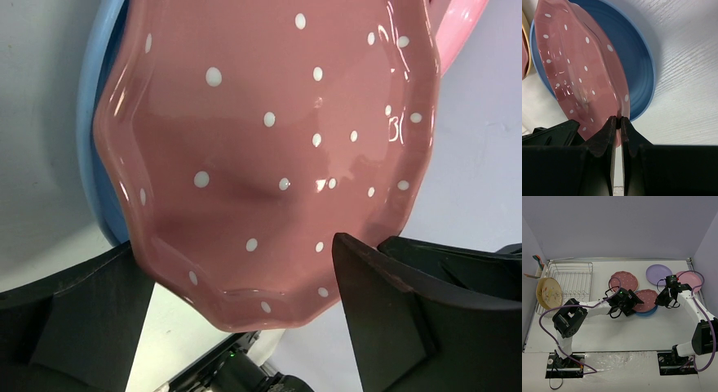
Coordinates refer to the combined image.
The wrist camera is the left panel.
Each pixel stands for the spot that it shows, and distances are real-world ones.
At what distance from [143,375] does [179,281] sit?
0.677 feet

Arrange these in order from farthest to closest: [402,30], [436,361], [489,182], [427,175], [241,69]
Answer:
[427,175]
[489,182]
[402,30]
[241,69]
[436,361]

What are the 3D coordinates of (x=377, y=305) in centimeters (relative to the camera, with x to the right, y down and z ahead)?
(3.6, 3.1, 9.5)

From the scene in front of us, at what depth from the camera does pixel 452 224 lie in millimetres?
519

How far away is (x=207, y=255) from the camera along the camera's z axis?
140 mm

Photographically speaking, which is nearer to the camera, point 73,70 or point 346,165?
point 73,70

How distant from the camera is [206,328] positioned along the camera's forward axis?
0.336 m

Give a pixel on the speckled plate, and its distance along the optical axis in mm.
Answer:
(269, 139), 144 mm

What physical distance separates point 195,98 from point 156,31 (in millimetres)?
25

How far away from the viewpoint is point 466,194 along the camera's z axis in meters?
0.502

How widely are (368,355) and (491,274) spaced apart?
5.24 inches

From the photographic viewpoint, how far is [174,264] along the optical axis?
0.125 metres

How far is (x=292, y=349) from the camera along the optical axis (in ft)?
2.382

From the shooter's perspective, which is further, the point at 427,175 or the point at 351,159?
the point at 427,175

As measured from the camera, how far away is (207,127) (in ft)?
0.412

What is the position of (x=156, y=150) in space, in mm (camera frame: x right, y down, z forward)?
(-37, -19, 117)

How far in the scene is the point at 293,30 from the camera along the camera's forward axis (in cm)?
13.7
